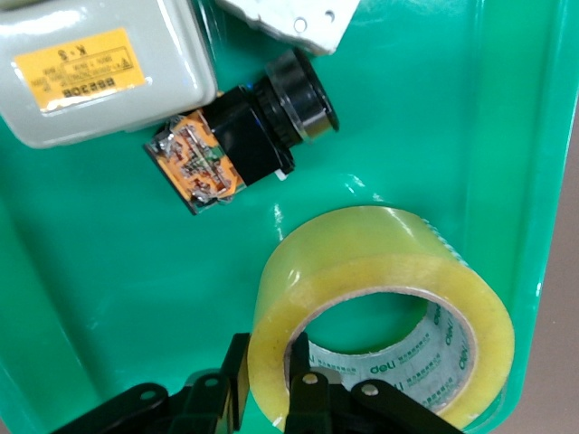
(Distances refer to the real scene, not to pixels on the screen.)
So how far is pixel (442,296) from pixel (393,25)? 10.9 centimeters
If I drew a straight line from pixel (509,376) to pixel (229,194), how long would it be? 18.0 centimeters
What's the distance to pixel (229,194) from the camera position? 13.2 centimeters
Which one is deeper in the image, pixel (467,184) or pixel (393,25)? pixel (467,184)
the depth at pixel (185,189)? 13.1 centimeters
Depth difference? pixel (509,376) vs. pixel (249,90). 6.4 centimeters
